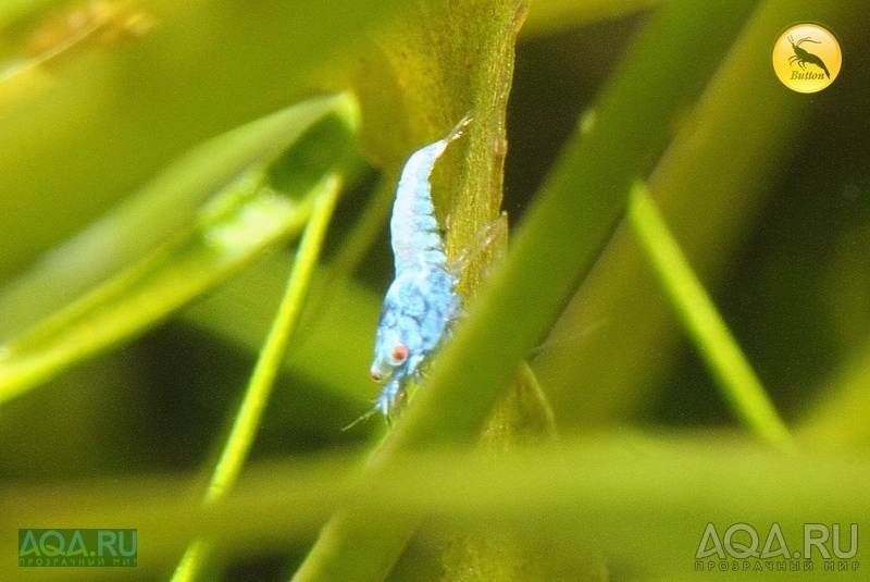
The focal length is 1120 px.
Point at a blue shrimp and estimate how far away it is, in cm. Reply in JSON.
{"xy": [414, 282], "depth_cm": 6.6}
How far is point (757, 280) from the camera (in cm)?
6.4
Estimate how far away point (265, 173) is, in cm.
6.2
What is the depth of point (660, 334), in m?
0.062
